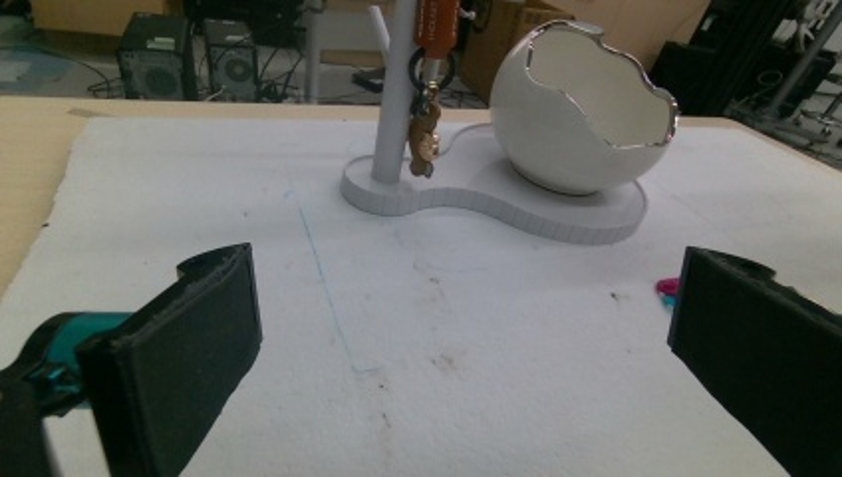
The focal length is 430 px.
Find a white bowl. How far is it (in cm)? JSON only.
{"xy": [582, 116], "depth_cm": 27.0}
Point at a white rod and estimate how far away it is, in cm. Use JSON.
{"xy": [394, 126], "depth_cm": 27.1}
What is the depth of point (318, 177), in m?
0.31
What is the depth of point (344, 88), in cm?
219.7
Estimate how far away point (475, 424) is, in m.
0.18
